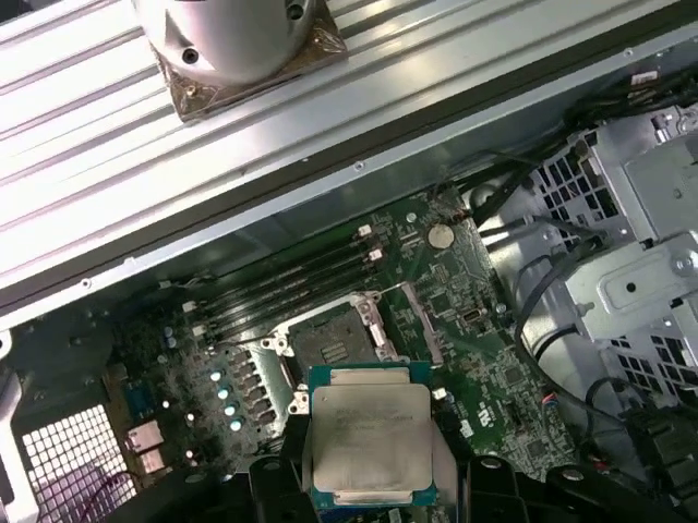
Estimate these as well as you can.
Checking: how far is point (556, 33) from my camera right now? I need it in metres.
0.376
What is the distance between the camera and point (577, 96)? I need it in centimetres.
25.3
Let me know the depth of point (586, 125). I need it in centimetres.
28.8
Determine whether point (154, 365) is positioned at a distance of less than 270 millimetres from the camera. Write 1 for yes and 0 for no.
0
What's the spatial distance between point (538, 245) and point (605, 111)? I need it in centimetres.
12.0
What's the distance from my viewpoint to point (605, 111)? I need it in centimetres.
26.9
